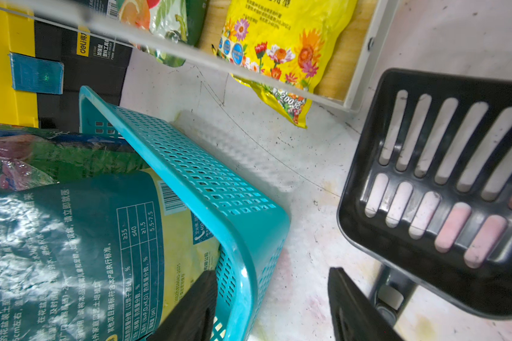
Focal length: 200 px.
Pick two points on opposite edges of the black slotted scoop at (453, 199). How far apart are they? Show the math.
True size ~ 11.7 cm
Opposite edges: (443, 298), (467, 78)
Size in the image = sqrt((467 - 443)**2 + (298 - 78)**2) = 221 px
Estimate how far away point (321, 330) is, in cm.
20.4
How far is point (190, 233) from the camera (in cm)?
23.6
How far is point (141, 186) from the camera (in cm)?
21.6
